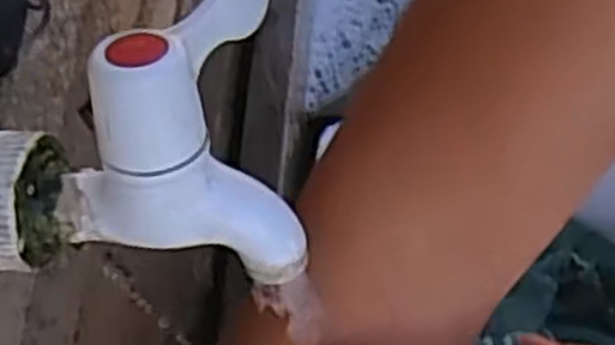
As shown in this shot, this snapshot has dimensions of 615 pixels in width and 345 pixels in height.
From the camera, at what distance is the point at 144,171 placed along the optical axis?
24.5 centimetres

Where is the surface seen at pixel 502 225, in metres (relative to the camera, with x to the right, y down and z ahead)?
(0.062, 0.017, 0.297)

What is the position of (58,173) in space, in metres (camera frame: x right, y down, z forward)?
(-0.068, 0.000, 0.269)

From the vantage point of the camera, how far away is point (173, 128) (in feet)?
0.798

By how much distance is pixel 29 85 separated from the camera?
382mm

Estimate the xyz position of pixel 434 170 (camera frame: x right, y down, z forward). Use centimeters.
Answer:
(3.8, -0.1, 27.6)

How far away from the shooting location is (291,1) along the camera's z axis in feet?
2.375

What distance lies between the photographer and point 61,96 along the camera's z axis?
0.405 metres

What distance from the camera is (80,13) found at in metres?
0.429

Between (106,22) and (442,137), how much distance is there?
0.232 meters

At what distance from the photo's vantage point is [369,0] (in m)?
0.801

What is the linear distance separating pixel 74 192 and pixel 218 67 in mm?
426

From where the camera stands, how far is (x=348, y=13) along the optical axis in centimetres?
79.9

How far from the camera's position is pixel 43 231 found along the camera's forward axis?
0.267 metres
